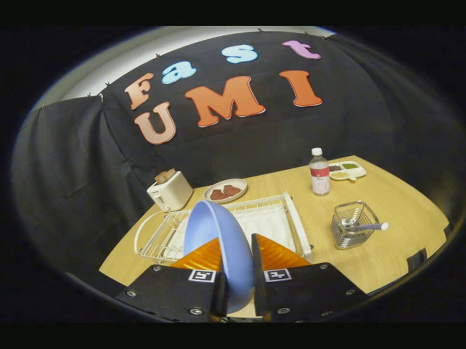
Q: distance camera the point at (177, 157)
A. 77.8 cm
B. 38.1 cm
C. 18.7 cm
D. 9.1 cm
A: A
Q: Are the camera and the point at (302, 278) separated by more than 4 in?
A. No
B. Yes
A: A
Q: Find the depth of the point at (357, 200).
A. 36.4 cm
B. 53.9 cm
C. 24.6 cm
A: A
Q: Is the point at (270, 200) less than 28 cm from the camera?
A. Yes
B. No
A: B
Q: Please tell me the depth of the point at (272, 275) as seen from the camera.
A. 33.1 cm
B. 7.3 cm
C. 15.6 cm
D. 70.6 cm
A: B
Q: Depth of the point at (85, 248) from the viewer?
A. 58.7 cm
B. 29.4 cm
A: A
